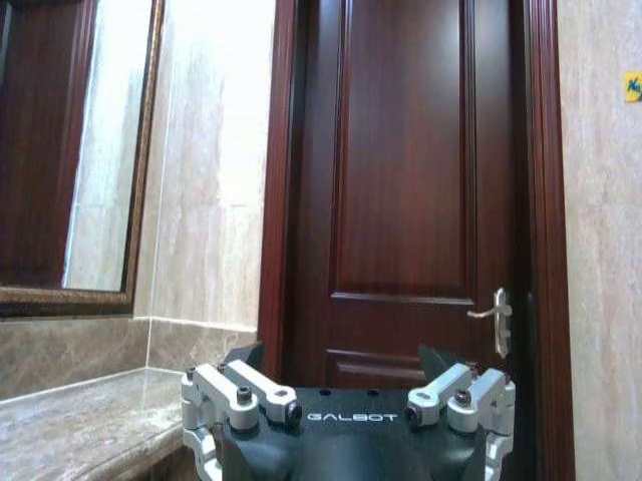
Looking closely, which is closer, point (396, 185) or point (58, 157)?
point (396, 185)

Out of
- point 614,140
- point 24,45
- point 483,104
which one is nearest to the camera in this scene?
point 614,140

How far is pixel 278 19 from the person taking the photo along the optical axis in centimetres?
107.0

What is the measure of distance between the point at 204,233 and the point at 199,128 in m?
0.275

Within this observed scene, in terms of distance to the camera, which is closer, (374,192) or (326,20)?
(374,192)

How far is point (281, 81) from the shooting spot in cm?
104.1

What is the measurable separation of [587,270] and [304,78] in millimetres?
924

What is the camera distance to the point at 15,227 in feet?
4.249

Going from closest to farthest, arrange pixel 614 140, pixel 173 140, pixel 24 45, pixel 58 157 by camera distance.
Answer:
pixel 614 140 → pixel 173 140 → pixel 58 157 → pixel 24 45

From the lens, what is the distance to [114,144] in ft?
3.728

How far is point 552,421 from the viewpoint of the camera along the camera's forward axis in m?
0.787

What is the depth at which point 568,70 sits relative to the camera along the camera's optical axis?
2.848ft

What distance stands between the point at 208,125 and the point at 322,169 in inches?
15.70

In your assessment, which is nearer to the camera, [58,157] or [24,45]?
[58,157]

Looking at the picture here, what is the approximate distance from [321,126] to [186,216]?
503mm

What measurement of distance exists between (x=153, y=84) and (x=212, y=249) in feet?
1.391

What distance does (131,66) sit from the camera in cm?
114.5

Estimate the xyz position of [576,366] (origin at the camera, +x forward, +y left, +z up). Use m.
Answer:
(0.797, -0.614, -0.221)

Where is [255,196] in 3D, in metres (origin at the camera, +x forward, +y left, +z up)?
(1.030, 0.221, 0.115)

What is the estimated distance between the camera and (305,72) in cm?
113.7

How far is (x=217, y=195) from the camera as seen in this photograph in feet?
3.461

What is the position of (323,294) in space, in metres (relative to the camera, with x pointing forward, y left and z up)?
(1.050, 0.006, -0.116)

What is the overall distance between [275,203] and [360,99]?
1.305 ft
